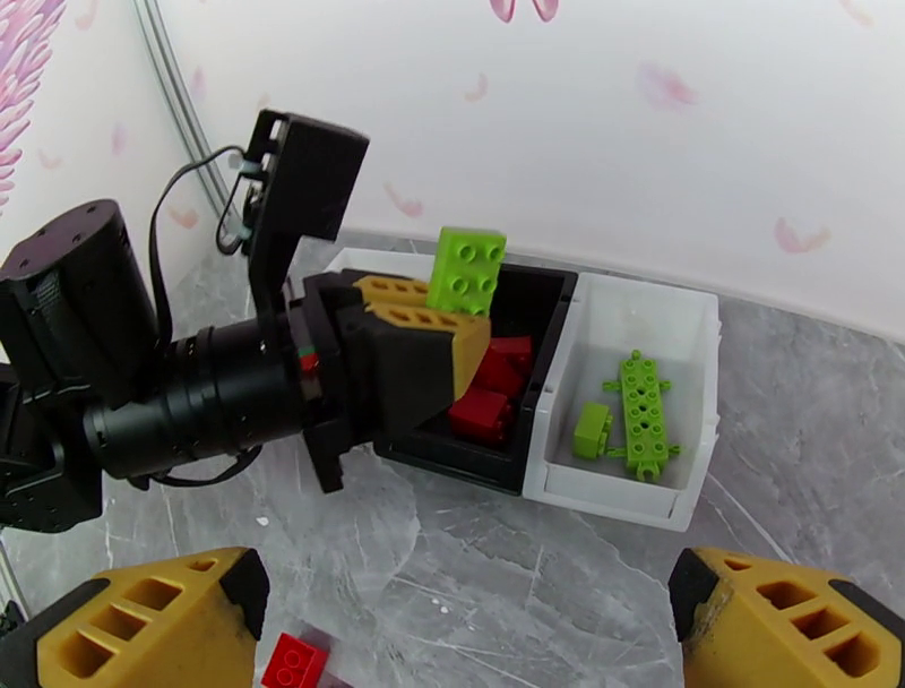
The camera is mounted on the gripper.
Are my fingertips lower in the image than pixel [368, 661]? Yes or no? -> no
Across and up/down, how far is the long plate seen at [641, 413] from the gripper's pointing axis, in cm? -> right 13.8 cm; down 12.3 cm
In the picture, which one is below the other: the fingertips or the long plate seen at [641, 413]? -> the fingertips
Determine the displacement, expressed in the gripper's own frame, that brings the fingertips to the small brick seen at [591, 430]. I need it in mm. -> right 91 mm; down 124 mm; forward 214 mm
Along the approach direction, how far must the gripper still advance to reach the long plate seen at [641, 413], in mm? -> 231 mm
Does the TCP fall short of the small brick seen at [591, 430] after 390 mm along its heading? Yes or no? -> no
